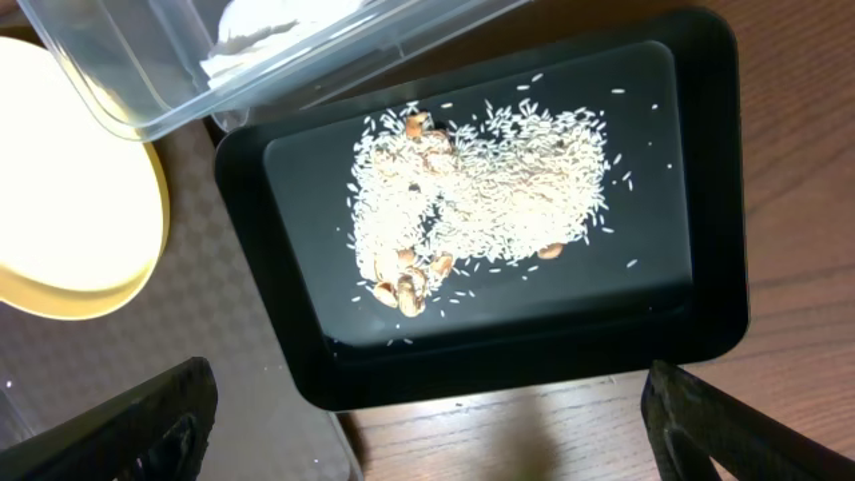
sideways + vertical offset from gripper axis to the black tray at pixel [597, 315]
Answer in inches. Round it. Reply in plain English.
The alignment correction needed for the black tray at pixel [597, 315] in the gripper frame is 4 inches to the right and 4 inches down.
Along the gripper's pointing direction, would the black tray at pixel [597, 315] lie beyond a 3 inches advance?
yes
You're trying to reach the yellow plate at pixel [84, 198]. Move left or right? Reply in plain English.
From what I can see, left.
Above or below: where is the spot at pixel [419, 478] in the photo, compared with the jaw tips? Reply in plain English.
In the photo, the spot at pixel [419, 478] is below the jaw tips.
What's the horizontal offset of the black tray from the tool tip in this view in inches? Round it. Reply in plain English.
4 inches to the right to line up with the black tray.
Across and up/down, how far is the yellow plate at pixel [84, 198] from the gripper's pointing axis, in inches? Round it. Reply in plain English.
In the gripper frame, pointing the fingers straight at the yellow plate at pixel [84, 198] calls for a shift of 9 inches to the left and 1 inch down.
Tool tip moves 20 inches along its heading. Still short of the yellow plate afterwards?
no
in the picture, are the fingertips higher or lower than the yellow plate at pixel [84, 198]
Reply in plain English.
In the picture, the fingertips appear lower than the yellow plate at pixel [84, 198].
